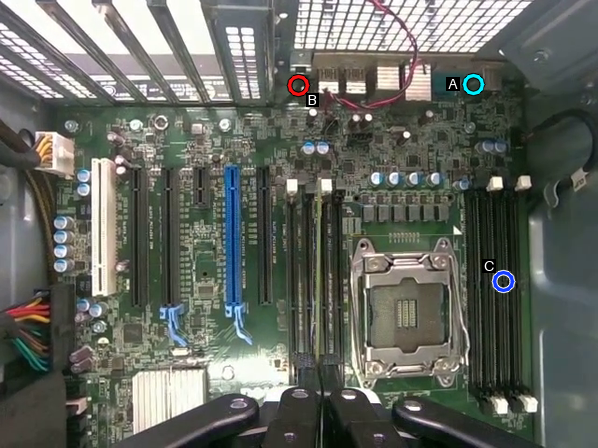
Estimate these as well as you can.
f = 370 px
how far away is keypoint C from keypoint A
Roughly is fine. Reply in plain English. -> They're about 14 cm apart.
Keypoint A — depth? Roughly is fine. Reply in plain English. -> Around 25 cm.
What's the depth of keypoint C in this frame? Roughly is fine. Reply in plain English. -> About 26 cm from the camera.
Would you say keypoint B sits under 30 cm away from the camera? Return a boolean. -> true
